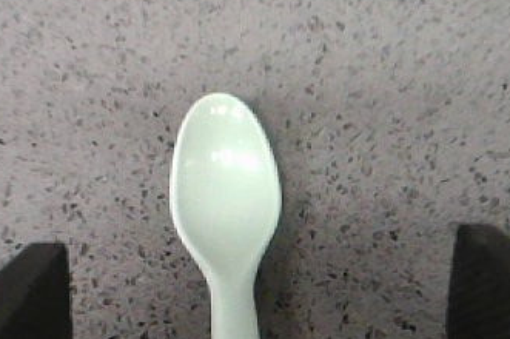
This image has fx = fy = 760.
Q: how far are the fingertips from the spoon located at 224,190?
Roughly 109mm
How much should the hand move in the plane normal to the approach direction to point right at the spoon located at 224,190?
Left 8mm and down 39mm
